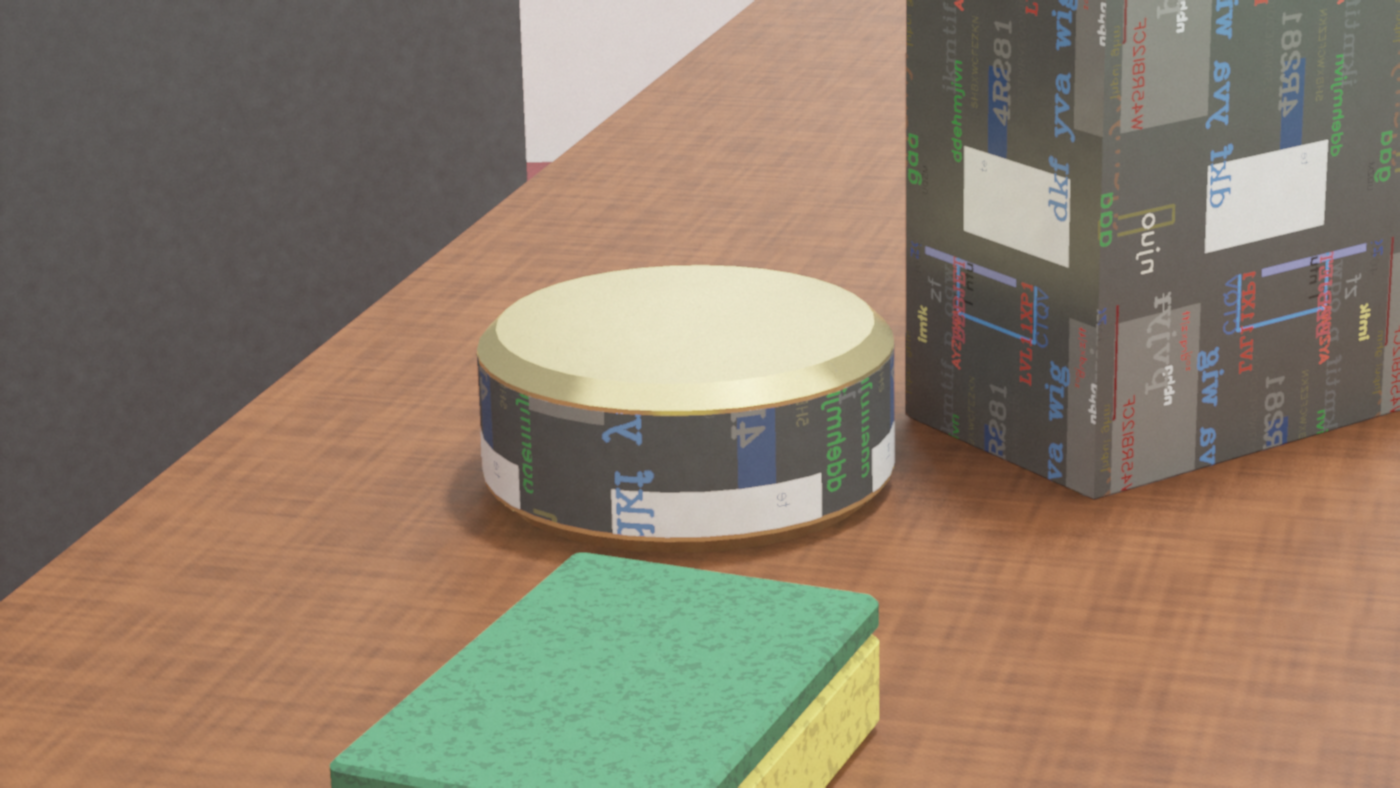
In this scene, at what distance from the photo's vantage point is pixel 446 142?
1395mm

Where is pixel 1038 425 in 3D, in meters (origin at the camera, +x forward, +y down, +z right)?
(0.603, 0.006, 0.070)

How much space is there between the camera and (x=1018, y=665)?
20.50 inches

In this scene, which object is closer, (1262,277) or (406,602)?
(406,602)

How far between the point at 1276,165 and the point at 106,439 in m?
0.591

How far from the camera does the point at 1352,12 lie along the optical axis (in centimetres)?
59.7

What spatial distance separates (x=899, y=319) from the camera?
2.321ft

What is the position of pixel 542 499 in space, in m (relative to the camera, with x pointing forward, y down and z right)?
(0.576, 0.021, -0.031)

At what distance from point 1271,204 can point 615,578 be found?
179 mm

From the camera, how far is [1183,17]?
1.874 ft

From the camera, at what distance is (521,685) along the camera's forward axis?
1.510 ft

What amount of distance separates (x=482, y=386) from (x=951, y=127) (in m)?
0.111

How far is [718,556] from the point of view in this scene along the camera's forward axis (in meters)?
0.571

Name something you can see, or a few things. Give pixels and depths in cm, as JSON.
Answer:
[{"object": "can", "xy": [687, 407], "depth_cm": 55.9}]

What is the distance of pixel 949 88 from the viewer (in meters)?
0.605

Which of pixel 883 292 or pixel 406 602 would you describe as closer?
pixel 406 602

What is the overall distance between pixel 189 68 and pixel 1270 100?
62.0cm
